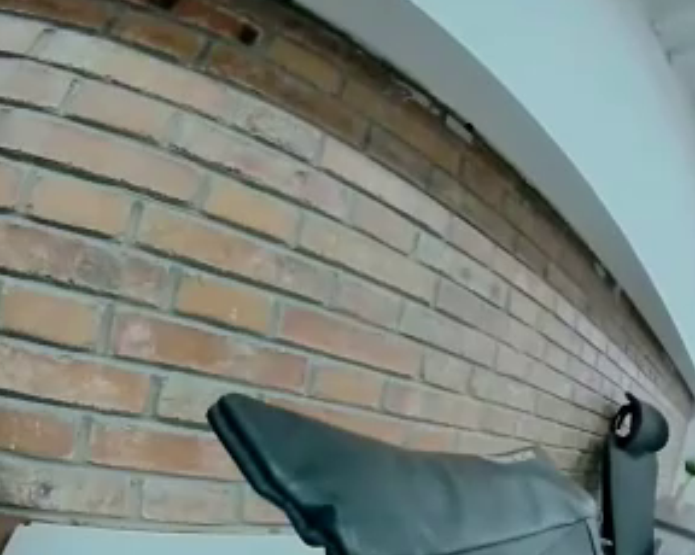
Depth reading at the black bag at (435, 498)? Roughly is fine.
10 centimetres
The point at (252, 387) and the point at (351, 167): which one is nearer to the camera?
The point at (252, 387)
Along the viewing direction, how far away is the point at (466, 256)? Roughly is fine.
63 centimetres
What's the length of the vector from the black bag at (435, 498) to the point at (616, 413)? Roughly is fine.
128 centimetres
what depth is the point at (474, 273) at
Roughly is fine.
63 centimetres
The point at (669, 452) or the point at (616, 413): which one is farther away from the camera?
The point at (669, 452)
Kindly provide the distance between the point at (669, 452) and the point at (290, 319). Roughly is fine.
236 centimetres
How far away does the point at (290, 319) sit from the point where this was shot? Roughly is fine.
45 centimetres
